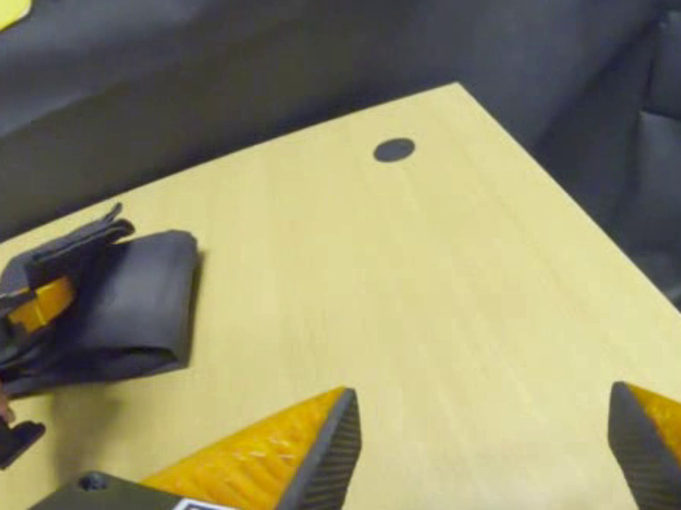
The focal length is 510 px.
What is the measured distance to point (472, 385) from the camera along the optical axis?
1.190 ft

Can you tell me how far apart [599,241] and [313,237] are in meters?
0.309

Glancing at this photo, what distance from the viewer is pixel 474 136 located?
0.619 metres

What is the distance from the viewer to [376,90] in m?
0.740

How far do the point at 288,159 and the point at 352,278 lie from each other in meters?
0.298

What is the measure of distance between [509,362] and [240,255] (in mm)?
342

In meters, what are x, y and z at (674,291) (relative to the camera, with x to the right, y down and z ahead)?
(0.764, 0.121, 0.970)

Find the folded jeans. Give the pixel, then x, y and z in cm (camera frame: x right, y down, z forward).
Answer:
(127, 322), at (-22.2, 8.2, 47.7)

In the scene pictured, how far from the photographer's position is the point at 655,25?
62.0cm

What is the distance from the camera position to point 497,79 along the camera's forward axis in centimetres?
73.1

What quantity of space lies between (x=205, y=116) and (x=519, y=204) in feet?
1.665

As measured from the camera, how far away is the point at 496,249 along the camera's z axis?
1.510ft

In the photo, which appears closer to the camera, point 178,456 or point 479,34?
point 178,456

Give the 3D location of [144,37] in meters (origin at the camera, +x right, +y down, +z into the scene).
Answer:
(-0.309, -0.335, 0.627)

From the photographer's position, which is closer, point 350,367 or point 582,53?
point 350,367

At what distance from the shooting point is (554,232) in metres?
0.448

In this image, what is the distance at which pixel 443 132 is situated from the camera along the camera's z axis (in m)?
0.647

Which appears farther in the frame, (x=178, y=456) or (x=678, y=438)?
(x=178, y=456)
